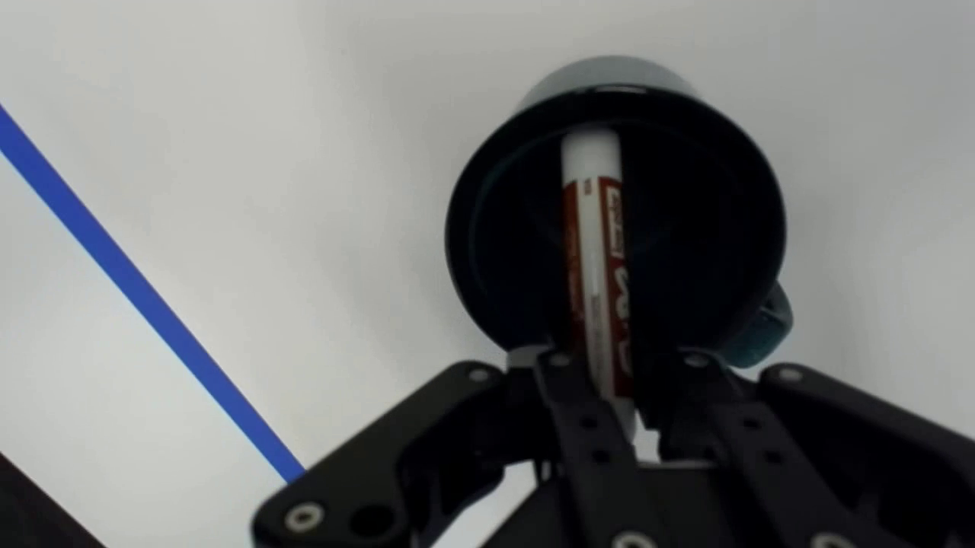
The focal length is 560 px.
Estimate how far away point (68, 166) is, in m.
0.30
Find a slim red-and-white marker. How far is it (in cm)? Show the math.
Pixel: (590, 145)
Edges: (569, 285), (628, 281)
Apparent size = sqrt((628 - 569)^2 + (285 - 281)^2) = 59 px
Actual size ≈ 1.6 cm
Distance = focal length * actual size / apparent size = 560 * 1.6 / 59 = 15.2 cm
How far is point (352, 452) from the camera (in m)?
0.10
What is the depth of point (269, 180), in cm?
28.4
